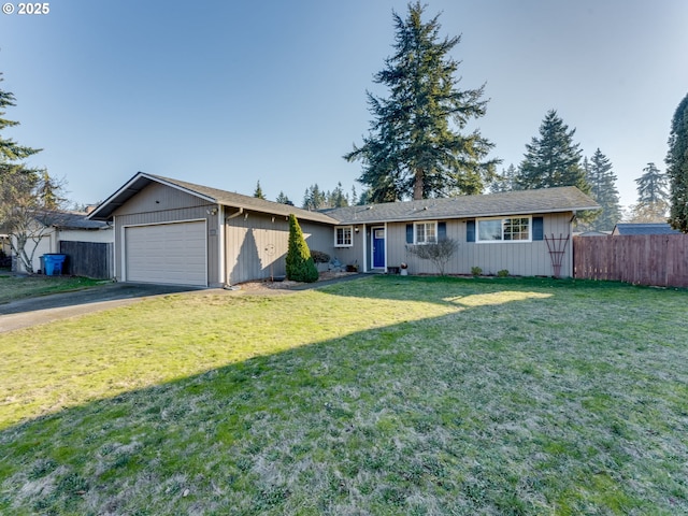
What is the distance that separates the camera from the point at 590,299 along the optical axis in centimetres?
737

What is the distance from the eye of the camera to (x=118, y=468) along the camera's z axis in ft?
6.29

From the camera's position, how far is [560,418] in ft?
7.83

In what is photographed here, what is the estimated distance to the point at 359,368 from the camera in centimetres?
341

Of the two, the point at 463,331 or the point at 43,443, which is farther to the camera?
the point at 463,331

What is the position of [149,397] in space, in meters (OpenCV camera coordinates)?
(-1.81, 1.30, 2.82)

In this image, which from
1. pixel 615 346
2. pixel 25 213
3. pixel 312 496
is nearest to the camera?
pixel 312 496

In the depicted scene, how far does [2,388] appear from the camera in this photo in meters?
3.02

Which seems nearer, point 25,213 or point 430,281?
point 430,281

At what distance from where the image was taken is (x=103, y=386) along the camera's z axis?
9.98ft

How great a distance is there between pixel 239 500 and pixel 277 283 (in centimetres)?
976

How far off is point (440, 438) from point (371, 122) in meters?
25.8

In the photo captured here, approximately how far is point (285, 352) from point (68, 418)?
6.96 ft

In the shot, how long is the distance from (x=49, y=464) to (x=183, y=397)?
95cm

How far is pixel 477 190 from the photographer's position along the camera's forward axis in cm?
2403

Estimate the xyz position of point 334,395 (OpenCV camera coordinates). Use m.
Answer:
(-0.09, 1.28, 2.83)

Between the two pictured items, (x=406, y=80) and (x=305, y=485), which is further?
(x=406, y=80)

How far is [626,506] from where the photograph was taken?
5.12ft

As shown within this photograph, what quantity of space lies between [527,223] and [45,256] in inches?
854

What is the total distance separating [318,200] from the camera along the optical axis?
6406 centimetres

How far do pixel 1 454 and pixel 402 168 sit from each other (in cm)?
2503

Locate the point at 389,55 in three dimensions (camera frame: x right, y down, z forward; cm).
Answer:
(364, -1615, 2406)

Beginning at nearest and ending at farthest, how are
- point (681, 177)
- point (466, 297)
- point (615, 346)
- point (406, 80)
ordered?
point (615, 346)
point (466, 297)
point (681, 177)
point (406, 80)
